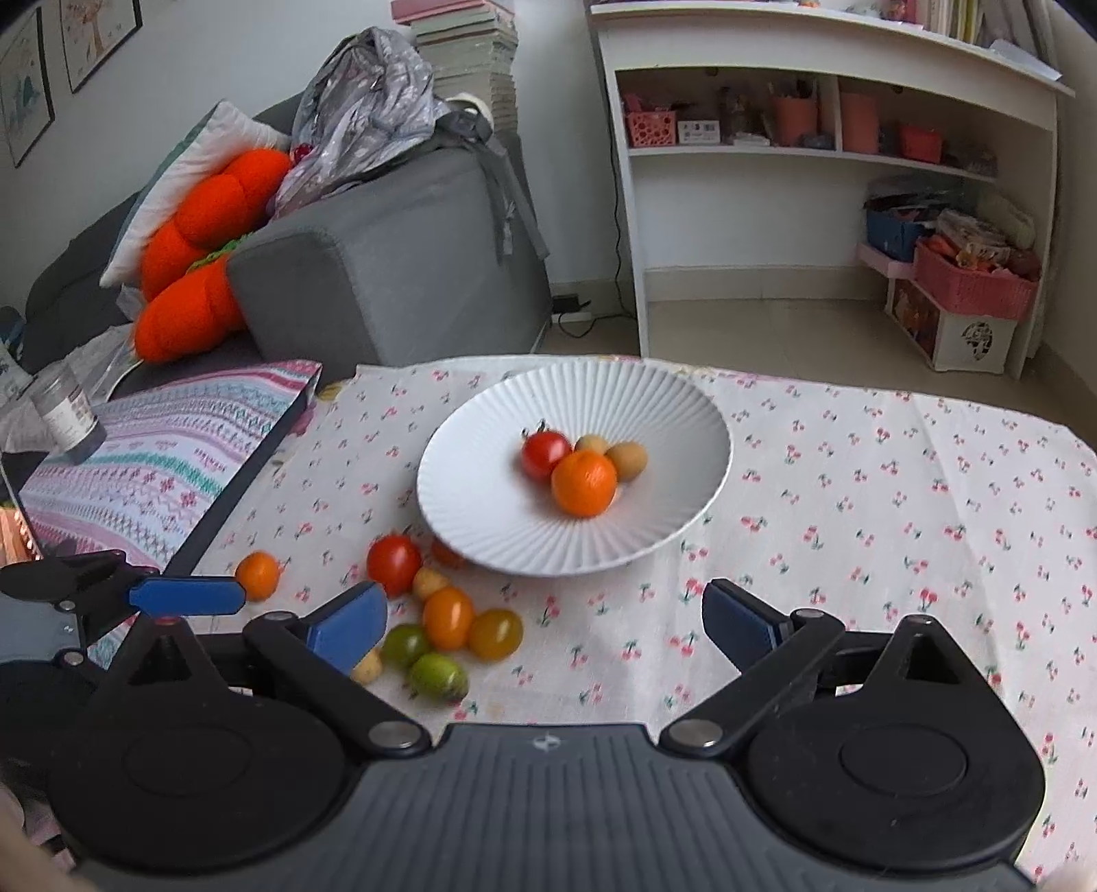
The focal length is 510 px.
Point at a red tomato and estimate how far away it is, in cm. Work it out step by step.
Location: (546, 455)
Edges: (527, 475), (558, 432)
Size in pixels = √((558 − 527)² + (475 − 432)²) = 53 px
Real size ≈ 3.8 cm
Distance from the camera = focal length × real size ÷ size in pixels = 510 × 3.8 ÷ 53 = 36.6 cm
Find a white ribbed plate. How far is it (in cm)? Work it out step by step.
Location: (480, 522)
Edges: (418, 467), (729, 467)
Size in pixels = 729 − 418 = 311 px
Real size ≈ 20.8 cm
Distance from the camera = focal length × real size ÷ size in pixels = 510 × 20.8 ÷ 311 = 34.1 cm
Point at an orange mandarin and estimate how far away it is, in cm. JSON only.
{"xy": [583, 482], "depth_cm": 32.1}
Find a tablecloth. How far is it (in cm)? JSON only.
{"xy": [856, 522], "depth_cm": 29.8}
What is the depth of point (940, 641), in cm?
6.8
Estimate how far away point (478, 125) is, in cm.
71.3
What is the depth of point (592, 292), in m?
1.30
